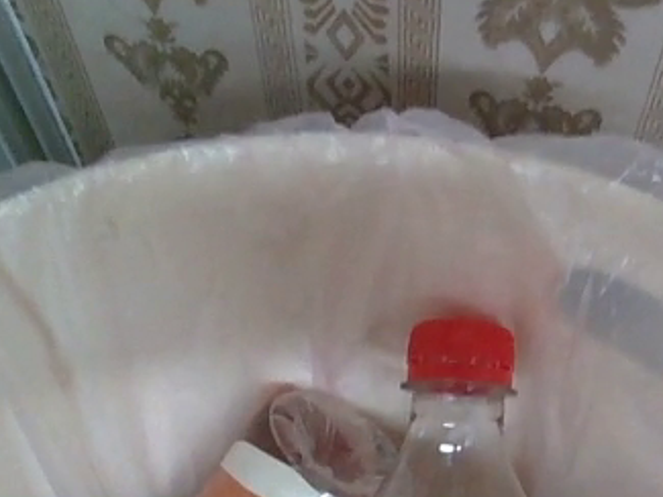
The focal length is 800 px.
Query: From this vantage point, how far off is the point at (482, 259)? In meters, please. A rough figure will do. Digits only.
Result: 0.21
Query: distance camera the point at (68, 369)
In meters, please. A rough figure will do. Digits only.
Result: 0.22
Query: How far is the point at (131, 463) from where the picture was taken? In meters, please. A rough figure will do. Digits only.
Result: 0.26
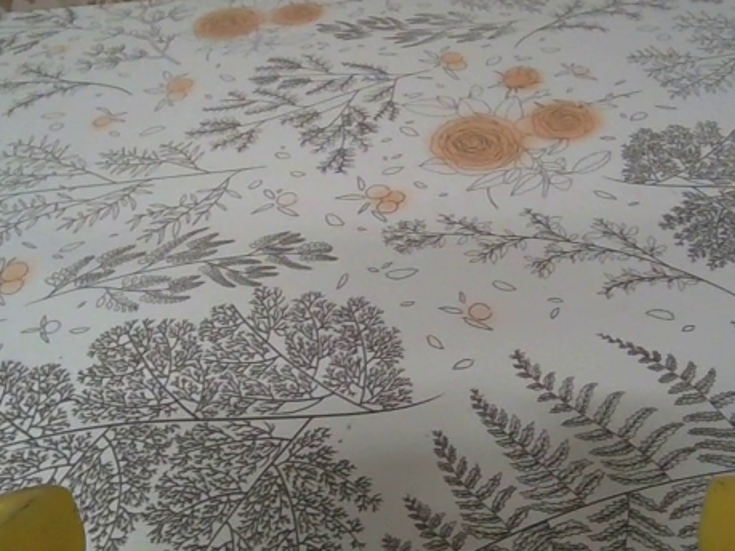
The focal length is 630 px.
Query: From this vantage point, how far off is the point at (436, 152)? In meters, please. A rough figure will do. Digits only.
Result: 0.27
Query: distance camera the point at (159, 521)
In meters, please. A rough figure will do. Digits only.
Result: 0.17
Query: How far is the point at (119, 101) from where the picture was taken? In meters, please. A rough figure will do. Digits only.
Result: 0.32
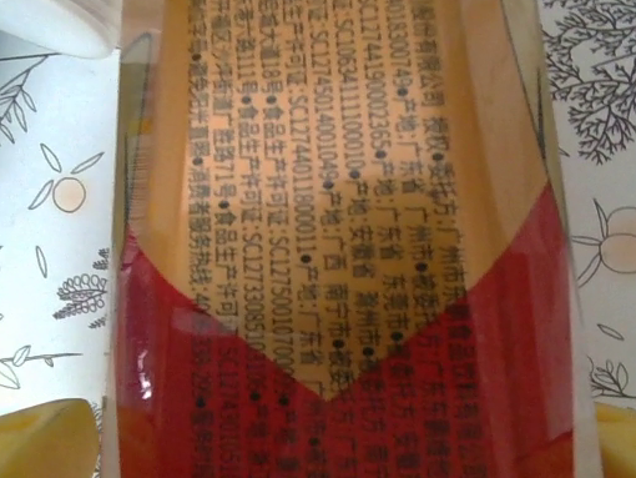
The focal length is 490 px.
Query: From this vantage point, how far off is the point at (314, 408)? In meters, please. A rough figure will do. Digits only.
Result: 0.06
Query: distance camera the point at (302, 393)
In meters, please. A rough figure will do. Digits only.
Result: 0.06
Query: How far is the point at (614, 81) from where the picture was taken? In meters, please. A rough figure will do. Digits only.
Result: 0.11
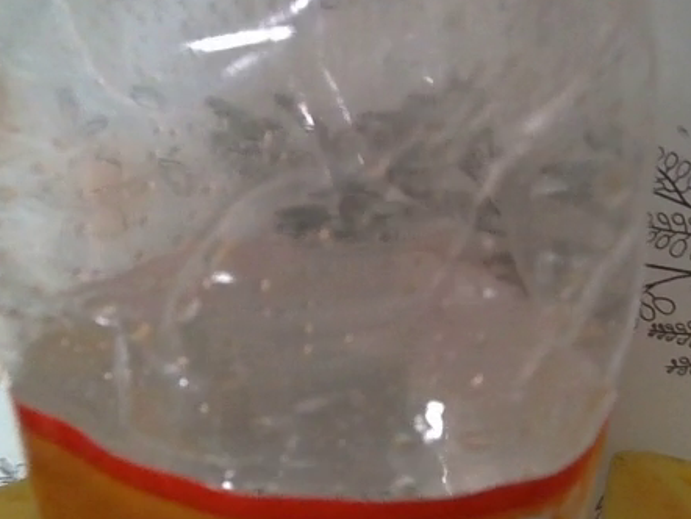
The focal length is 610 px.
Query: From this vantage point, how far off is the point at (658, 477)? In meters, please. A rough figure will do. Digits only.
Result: 0.08
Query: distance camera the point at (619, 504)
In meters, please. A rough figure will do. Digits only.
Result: 0.09
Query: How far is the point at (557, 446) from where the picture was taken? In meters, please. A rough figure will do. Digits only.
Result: 0.09
